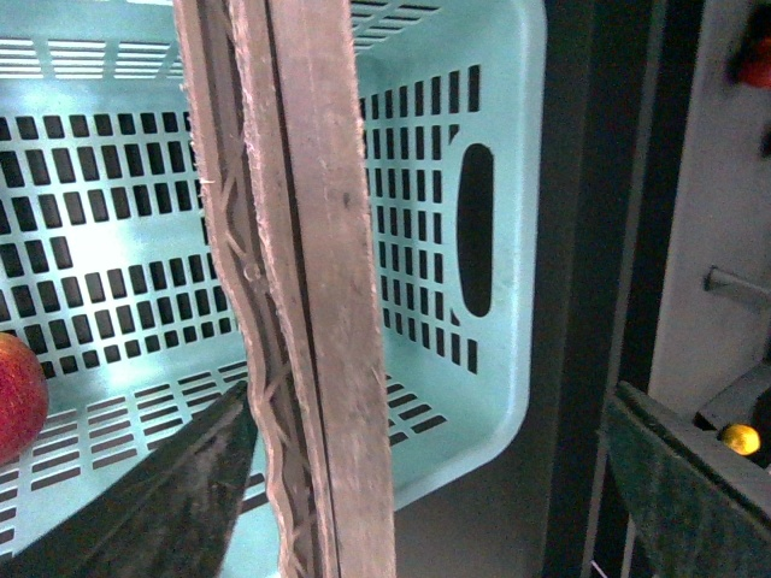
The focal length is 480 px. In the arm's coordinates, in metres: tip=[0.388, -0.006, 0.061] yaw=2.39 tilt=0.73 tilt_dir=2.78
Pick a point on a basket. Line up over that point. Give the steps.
Basket: at (111, 292)
Where the gripper would land: (114, 231)
Gap right in the image ≈ -0.006 m
Gap up in the image ≈ -0.040 m
Image right, in the arm's axes = (cos(yaw), sin(yaw)) = (cos(2.39), sin(2.39)) = (-0.731, 0.683)
Image up, in the arm's axes = (-sin(yaw), cos(yaw)) = (-0.683, -0.731)
Move = gap right · image right + gap up · image up = -0.006 · (-0.731, 0.683) + (-0.040) · (-0.683, -0.731) = (0.032, 0.025) m
New position = tip + move = (0.388, -0.006) + (0.032, 0.025) = (0.420, 0.019) m
Length of the move = √(0.032² + 0.025²) = 0.041 m
Lined up before the move (within 0.02 m)? 0.041 ≥ 0.02, so no
